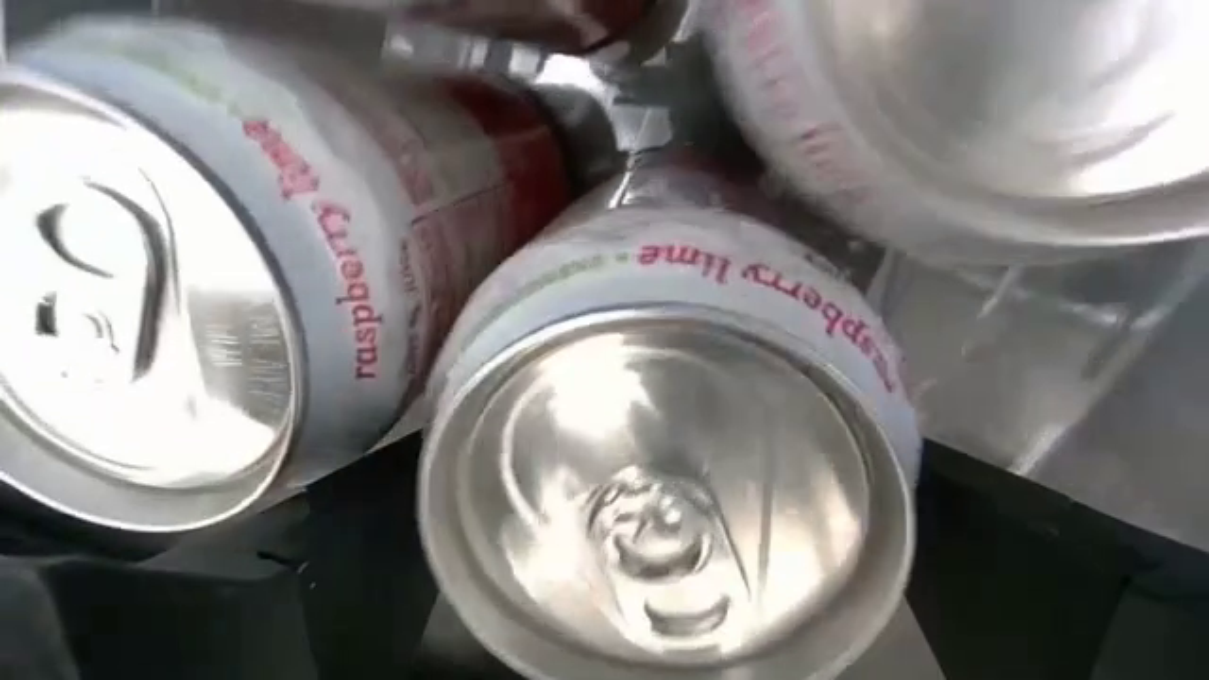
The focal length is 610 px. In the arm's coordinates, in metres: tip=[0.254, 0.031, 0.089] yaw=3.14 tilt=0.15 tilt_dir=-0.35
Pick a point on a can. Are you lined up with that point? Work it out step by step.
Can: pixel (669, 469)
Where the gripper would land: (667, 452)
Error right in the image ≈ 0.002 m
Error up in the image ≈ 0.015 m, after correcting for the viewing angle (in raw pixels, the point is below the landing spot)
Image right, in the arm's axes = (cos(yaw), sin(yaw)) = (cos(3.14), sin(3.14)) = (-1.000, 0.002)
Image up, in the arm's axes = (-sin(yaw), cos(yaw)) = (-0.002, -1.000)
Move = error right × image right + error up × image up = 0.002 × (-1.000, 0.002) + 0.015 × (-0.002, -1.000) = (-0.002, -0.015) m
Target = tip + move = (0.254, 0.031) + (-0.002, -0.015) = (0.252, 0.016) m
Length of the move = √((-0.002)² + (-0.015)²) = 0.015 m
Lined up (within 0.02 m)? 0.015 < 0.02, so yes
